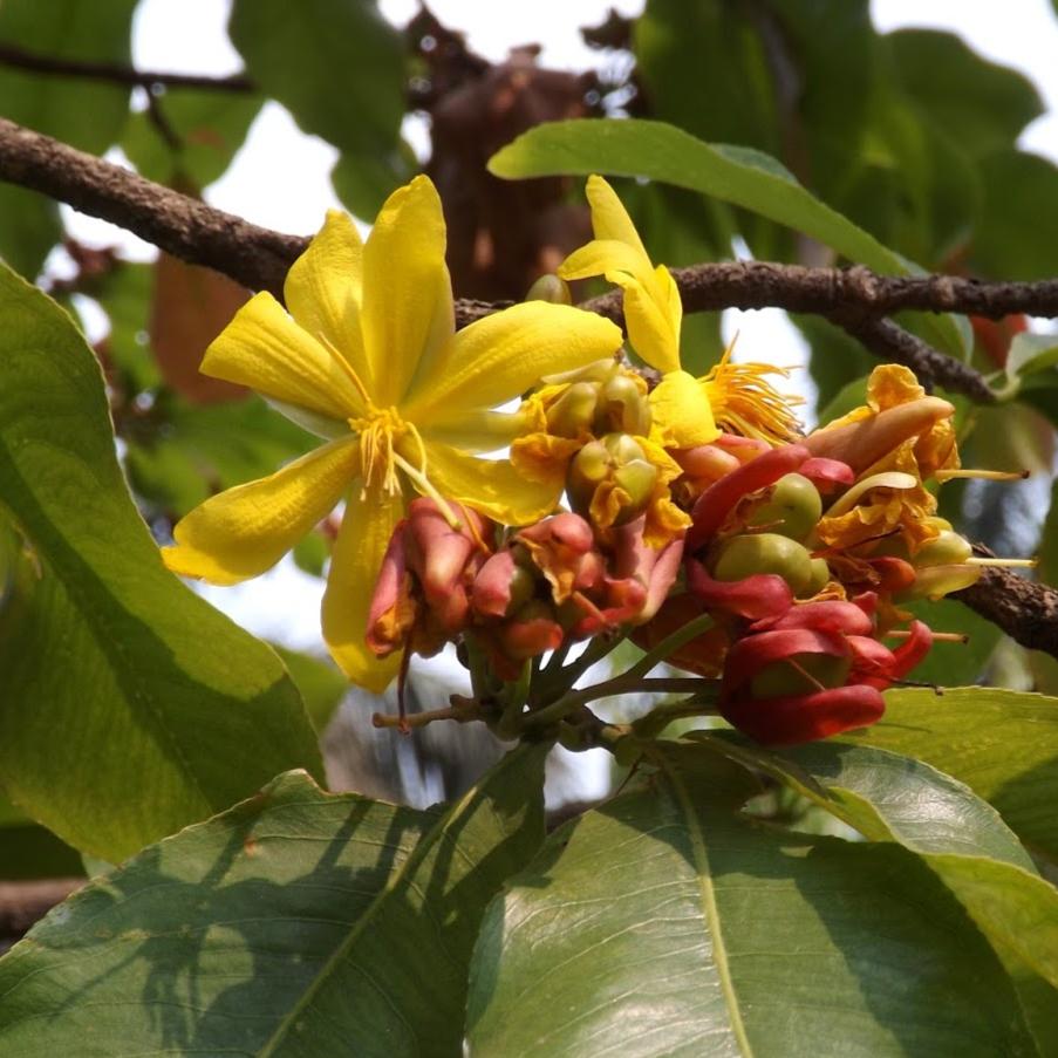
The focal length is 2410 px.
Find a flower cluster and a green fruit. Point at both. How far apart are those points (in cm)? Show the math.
Flower cluster: pixel (580, 487), depth ≈ 22.0 cm
Green fruit: pixel (765, 559), depth ≈ 22.0 cm
Gap in the image plane ≈ 1.8 cm
Depth gap = 22.0 − 22.0 = 0.0 cm
Straight-line distance = √(gap in the image plane² + depth gap²) = √(1.8² + 0.0²) = 1.8 cm
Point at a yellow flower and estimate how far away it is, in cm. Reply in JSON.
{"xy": [379, 409], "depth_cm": 23.5}
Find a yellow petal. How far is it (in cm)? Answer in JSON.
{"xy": [405, 291], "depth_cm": 23.0}
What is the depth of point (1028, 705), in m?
0.241
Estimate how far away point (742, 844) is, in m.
0.222
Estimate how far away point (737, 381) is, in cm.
24.2
